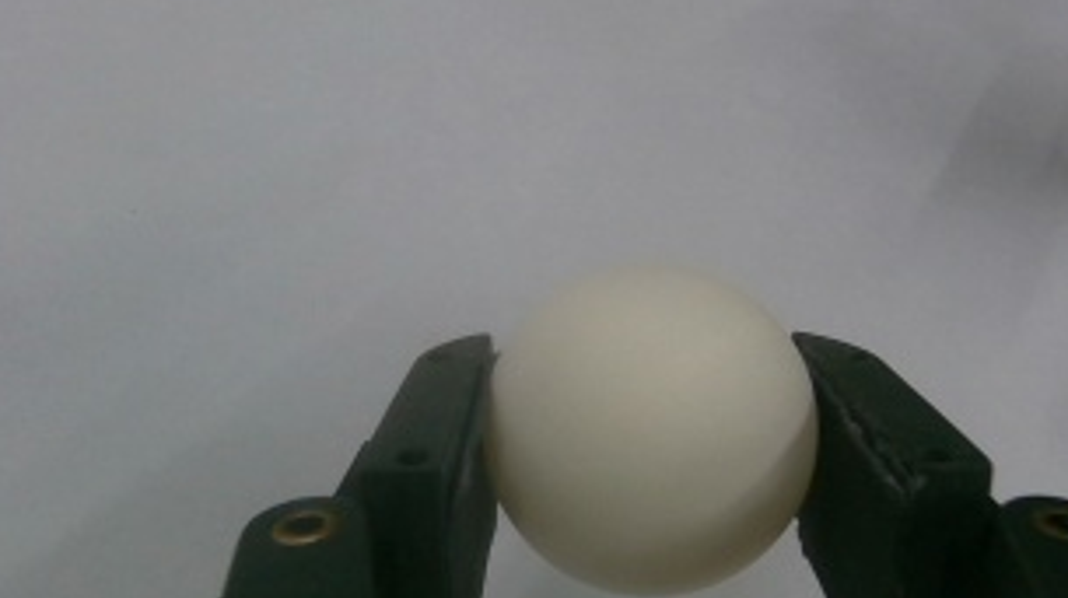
Am I right that the ball at column 653, row 428 is wider than 5 cm? (yes/no)
=> No.
For this image, determine the depth of the ball at column 653, row 428. Use cm. Digits only.
=> 7.0
